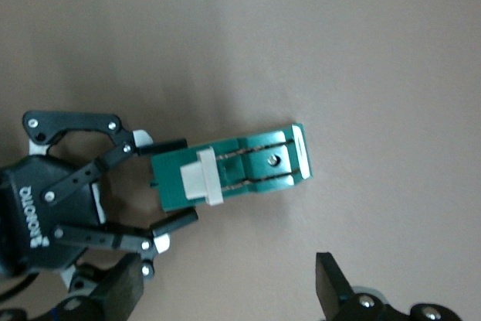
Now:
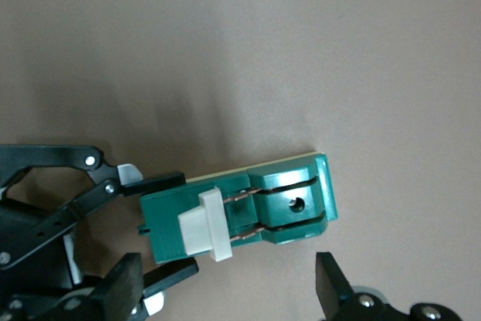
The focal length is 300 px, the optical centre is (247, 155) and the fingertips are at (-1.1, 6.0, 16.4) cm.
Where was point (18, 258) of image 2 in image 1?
[60, 198]
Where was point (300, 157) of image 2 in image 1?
[282, 126]
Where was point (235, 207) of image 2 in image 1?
[226, 165]
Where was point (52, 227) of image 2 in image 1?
[84, 175]
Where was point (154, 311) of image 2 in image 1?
[162, 250]
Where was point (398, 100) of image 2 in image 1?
[368, 80]
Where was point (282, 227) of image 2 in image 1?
[263, 180]
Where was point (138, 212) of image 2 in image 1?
[149, 169]
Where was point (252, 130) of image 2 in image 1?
[242, 105]
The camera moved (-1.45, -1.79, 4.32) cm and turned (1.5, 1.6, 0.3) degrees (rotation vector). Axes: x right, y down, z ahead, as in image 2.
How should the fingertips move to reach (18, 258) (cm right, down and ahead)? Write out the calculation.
Match in image 1: (60, 198)
Lens distortion: small
Without the rotation = (60, 198) rotated by (-1.5, -1.6, -0.3) degrees = (48, 208)
Parallax in y = 208 − 258 = -50 px
Pixels from centre = 208 − 155 = 53 px
Depth = (focal length × move down − pixels from centre × move ahead) ÷ parallax = (300 × (-1.79) − 53 × 4.32) ÷ (-50) = (-537 − 228.96) ÷ (-50) = -765.96 ÷ (-50) = 15.3 cm
Right of the camera ≈ -11.9 cm
Down from the camera ≈ 5.4 cm
From the fingertips = (right, down, depth) − fingertips = (-11.9, 5.4, 15.3) − (-1.1, 6.0, 16.4) = (-10.8, -0.6, -1.1) cm
Would closing now pinch that exact spot? no
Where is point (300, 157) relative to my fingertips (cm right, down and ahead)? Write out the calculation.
Match in image 1: (282, 126)
Lens distortion: small
Without the rotation = (282, 126) rotated by (-1.5, -1.6, -0.3) degrees = (273, 134)
Parallax in x = 273 − 300 = -27 px
Pixels from centre = 273 − 247 = 26 px
Depth = (focal length × move right − pixels from centre × move ahead) ÷ parallax = (300 × (-1.45) − 26 × 4.32) ÷ (-27) = (-435 − 112.32) ÷ (-27) = -547.32 ÷ (-27) = 20.3 cm
Right of the camera = (x − centre x) × depth ÷ focal length = (300 − 247) × 20.3 ÷ 300 = 3.6 cm
Down from the camera = (y − centre y) × depth ÷ focal length = (157 − 155) × 20.3 ÷ 300 = 0.1 cm
From the fingertips = (right, down, depth) − fingertips = (3.6, 0.1, 20.3) − (-1.1, 6.0, 16.4) = (4.7, -5.9, 3.9) cm
Would closing now pinch that exact spot? no
